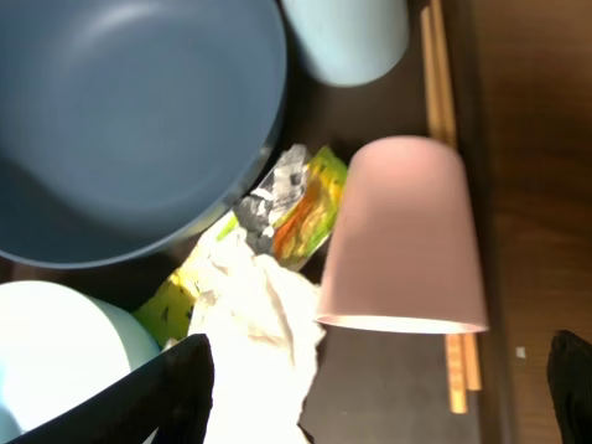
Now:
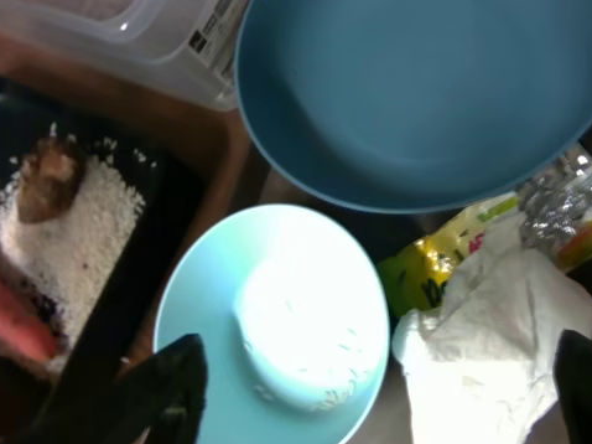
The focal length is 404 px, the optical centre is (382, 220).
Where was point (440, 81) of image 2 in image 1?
[170, 123]
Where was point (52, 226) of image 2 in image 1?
out of view
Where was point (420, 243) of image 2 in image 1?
[173, 277]
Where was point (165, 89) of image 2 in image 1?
out of view
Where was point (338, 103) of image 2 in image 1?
[77, 164]
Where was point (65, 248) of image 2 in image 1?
out of view
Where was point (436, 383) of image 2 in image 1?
hidden
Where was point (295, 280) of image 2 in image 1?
[64, 349]
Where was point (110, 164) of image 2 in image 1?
out of view
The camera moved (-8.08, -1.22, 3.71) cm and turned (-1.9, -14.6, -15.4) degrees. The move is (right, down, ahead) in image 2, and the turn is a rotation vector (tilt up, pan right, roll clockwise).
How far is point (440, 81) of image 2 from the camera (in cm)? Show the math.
Match in image 1: (170, 123)
Lens distortion: small
Corrected for the turn = (170, 123) rotated by (1.9, 14.6, 15.4) degrees = (317, 82)
Shift in x = 317 - 440 = -123 px
Pixels from centre = 317 - 382 = -65 px
Depth = (focal length × move right - pixels from centre × move ahead) / shift = (404 × (-8.08) - (-65) × 3.71) / (-123) = (-3264.32 - (-241.15)) / (-123) = -3023.17 / (-123) = 24.6 cm
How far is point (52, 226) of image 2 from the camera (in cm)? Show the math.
Match in image 1: out of view, so can't triangulate
Depth ≈ 29.0 cm
